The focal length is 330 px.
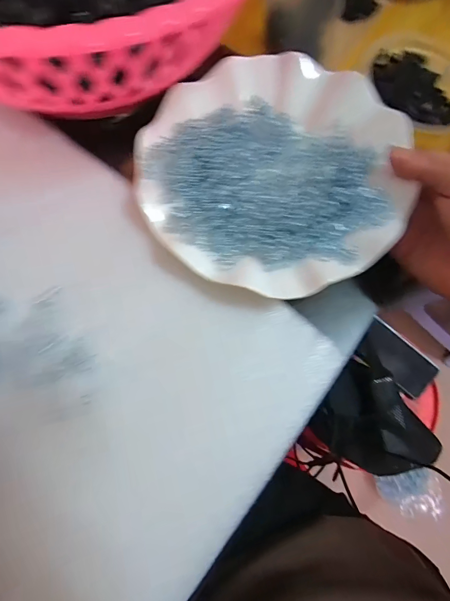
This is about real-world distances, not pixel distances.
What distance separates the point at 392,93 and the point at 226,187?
1.853ft

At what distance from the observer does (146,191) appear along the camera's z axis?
0.224 metres

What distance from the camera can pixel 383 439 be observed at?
545 mm

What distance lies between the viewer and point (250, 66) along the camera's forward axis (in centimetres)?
25.6

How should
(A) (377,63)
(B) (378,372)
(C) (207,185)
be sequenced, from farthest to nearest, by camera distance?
(A) (377,63) → (B) (378,372) → (C) (207,185)

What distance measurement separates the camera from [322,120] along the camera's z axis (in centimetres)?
25.1

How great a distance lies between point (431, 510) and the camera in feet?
2.555

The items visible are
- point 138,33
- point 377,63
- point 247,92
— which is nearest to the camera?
point 138,33

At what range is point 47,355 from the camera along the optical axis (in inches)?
8.03

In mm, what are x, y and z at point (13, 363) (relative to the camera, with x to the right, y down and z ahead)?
(-128, 38, 201)

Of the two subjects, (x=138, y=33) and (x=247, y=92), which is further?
(x=247, y=92)

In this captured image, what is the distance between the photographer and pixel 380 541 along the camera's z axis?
0.290 metres

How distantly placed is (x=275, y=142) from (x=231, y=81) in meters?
0.060

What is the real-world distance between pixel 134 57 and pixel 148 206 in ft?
0.266

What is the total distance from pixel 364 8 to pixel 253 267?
2.636ft

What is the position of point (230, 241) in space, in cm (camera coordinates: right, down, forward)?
(0.4, -3.8, 21.6)

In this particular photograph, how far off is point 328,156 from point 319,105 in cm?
4.9

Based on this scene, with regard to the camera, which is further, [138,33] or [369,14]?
[369,14]

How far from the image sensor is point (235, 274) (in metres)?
0.209

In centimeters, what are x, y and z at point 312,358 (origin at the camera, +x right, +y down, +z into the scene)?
(5.8, 3.8, 22.0)

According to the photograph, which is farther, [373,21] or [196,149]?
[373,21]

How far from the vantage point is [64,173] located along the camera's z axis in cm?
24.2

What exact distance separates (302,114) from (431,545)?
0.973m
